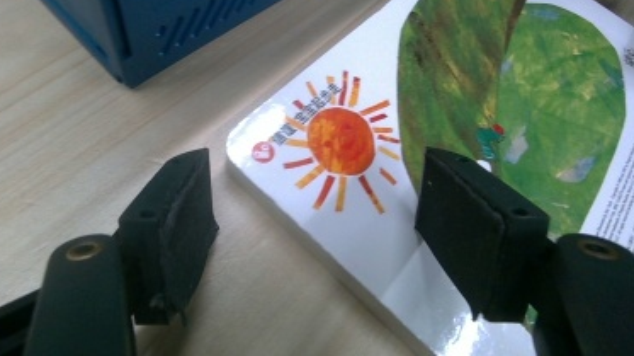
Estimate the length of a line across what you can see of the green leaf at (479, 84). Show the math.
True size ≈ 8.7 cm
Endpoints: (399, 59), (621, 130)
Size in pixels = √((621 − 399)² + (130 − 59)²) = 233 px
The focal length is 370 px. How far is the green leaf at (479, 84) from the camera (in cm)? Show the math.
Distance = focal length × true size ÷ size in pixels = 370 × 8.7 ÷ 233 = 13.8 cm
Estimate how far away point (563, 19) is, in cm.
15.8
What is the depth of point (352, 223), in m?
0.107
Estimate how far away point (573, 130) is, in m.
0.132
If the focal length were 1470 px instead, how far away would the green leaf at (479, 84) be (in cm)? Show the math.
Distance = focal length × true size ÷ size in pixels = 1470 × 8.7 ÷ 233 = 54.9 cm
